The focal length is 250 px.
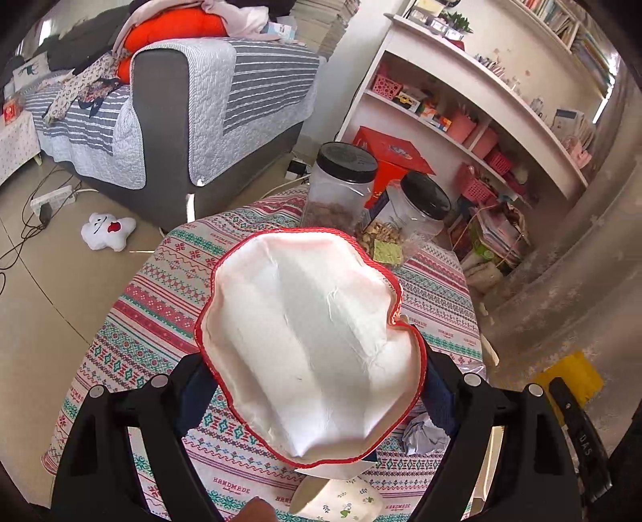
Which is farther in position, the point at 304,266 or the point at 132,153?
the point at 132,153

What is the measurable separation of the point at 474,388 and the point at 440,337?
0.386 metres

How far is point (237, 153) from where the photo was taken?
0.573 m

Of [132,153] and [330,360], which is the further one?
[132,153]

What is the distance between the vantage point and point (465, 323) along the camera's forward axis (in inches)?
17.23

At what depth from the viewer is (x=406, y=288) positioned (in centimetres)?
43.4

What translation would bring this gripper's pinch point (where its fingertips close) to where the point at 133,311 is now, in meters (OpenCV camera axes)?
(-0.231, 0.023, 0.116)

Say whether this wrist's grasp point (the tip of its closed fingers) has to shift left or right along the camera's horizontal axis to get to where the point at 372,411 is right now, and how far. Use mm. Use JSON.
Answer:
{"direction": "right", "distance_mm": 22}

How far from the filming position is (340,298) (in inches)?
3.59

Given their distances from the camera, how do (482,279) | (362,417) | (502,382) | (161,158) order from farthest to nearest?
(482,279)
(502,382)
(161,158)
(362,417)

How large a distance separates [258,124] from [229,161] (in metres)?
0.139

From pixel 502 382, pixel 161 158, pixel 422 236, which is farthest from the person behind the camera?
pixel 502 382

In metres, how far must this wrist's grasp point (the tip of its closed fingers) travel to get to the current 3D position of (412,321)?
0.323

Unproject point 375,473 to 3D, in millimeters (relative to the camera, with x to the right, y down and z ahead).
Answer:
(76, 265, 224)

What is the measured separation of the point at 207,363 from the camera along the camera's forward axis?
8.1 centimetres

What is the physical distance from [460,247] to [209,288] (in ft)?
3.627

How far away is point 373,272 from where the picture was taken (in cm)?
9.8

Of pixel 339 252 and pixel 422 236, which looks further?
pixel 422 236

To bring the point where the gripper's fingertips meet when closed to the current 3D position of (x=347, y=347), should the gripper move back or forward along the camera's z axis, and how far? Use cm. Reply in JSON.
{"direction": "back", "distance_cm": 4.4}

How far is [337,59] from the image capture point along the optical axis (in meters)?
0.797

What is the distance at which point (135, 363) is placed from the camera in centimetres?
21.4

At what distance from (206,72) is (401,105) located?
0.801 m

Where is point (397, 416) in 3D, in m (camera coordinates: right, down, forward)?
(0.032, 0.060, 0.080)

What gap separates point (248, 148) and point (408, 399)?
0.692 metres

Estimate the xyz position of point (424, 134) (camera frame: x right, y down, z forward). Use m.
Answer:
(0.514, -0.619, 0.974)

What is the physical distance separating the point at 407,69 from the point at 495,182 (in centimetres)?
71.2

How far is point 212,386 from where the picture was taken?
88 millimetres
